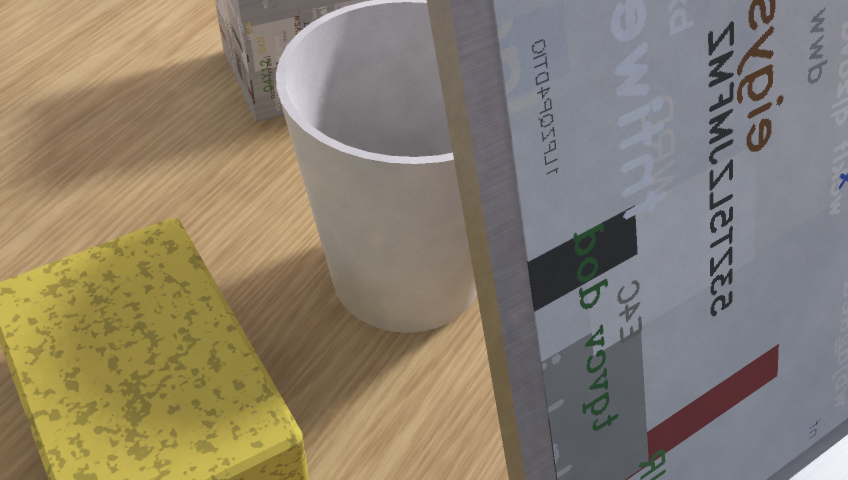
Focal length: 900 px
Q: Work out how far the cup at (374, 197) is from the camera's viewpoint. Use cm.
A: 28.1 cm
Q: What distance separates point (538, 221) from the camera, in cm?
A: 19.1 cm
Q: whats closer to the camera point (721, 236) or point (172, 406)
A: Point (721, 236)
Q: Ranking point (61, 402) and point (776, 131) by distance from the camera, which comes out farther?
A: Point (61, 402)
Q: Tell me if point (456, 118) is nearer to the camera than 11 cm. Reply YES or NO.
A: NO
